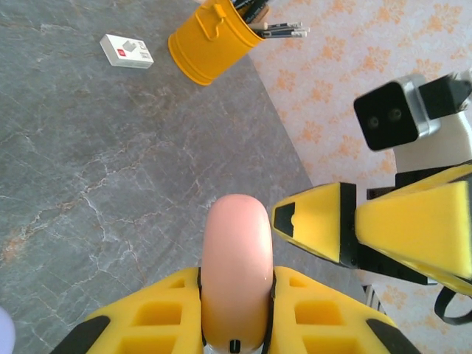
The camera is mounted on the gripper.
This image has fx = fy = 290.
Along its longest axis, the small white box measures 5.7 centimeters.
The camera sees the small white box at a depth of 32.3 centimeters.
